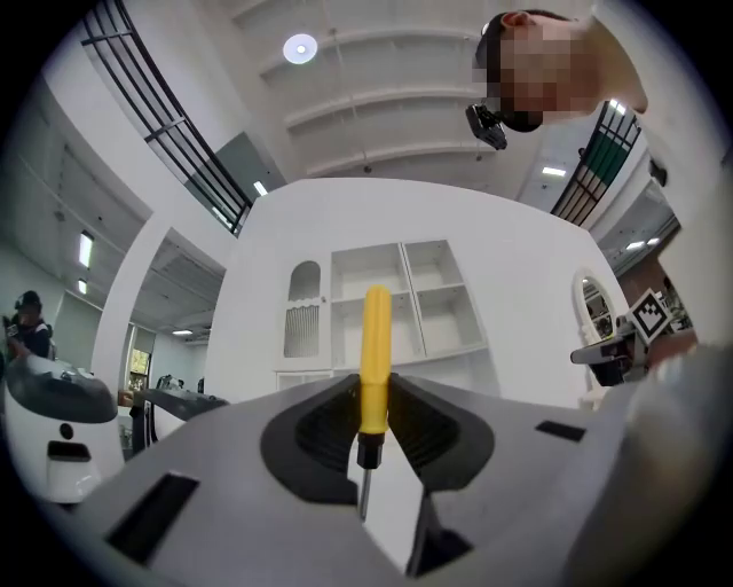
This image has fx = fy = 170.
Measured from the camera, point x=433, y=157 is 3.8 m away.
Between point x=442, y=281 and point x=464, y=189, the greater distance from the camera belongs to point x=464, y=189.
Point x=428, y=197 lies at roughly 1.5 m from the camera.
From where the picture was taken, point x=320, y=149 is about 3.5 m away.
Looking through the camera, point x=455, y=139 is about 3.4 m away.
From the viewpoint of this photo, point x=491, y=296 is 1.0 m away.
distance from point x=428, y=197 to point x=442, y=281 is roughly 0.9 m
